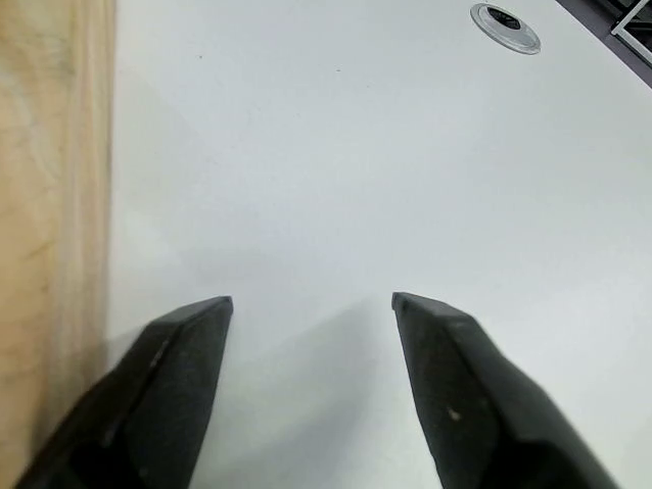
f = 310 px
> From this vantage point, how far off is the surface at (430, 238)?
0.148 meters
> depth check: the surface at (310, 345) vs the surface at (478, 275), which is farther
the surface at (478, 275)
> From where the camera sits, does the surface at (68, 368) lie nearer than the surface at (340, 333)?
yes
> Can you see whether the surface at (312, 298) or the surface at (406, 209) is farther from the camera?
the surface at (406, 209)
